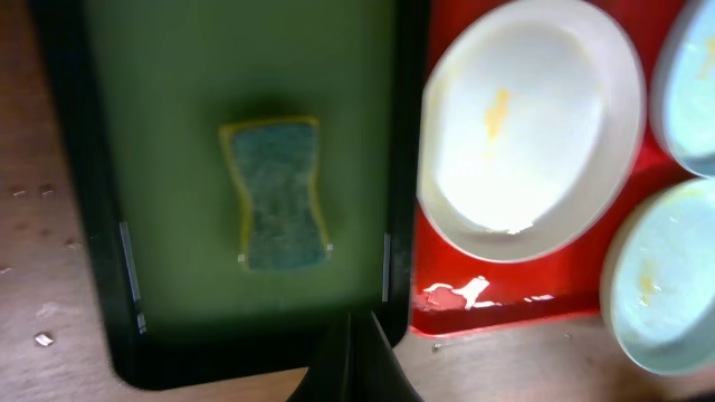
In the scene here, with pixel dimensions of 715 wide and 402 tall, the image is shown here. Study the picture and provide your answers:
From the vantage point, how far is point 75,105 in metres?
0.18

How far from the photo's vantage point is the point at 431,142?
255 mm

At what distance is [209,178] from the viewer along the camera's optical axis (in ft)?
0.75

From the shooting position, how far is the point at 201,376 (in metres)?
0.23

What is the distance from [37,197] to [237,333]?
0.494 ft

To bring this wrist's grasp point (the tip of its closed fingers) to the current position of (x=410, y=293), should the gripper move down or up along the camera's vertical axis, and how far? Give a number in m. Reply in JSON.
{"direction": "down", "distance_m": 0.031}

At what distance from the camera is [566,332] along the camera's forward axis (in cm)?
35.6

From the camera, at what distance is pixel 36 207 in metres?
0.21

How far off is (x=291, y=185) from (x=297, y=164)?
0.044 ft

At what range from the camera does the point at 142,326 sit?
242 millimetres

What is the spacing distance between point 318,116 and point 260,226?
0.08 m

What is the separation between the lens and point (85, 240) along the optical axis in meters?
0.19

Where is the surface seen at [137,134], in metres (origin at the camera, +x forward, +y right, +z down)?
(0.211, -0.129, -0.039)

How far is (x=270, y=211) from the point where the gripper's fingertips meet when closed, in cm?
13.7

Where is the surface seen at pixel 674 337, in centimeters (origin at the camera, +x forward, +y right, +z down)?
(36.3, 31.8, 13.7)

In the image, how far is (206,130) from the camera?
21.9 centimetres

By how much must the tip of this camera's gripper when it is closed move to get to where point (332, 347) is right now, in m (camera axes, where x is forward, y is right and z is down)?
(-0.022, -0.004, -0.004)

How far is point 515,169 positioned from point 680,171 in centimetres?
17.5

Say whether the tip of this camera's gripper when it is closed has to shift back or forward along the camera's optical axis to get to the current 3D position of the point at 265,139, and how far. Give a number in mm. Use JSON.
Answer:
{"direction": "forward", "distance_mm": 110}

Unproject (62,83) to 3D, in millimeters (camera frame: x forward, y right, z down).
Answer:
(173, -143, -57)

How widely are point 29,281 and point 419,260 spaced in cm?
26.0

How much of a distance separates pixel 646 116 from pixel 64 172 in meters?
0.42

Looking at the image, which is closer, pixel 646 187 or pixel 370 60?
pixel 370 60

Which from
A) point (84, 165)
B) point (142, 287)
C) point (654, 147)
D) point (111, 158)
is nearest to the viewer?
point (84, 165)

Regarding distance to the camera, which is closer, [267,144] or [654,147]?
[267,144]

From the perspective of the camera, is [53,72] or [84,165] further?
[84,165]

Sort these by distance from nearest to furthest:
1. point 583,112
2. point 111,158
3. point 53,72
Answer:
point 53,72 → point 111,158 → point 583,112
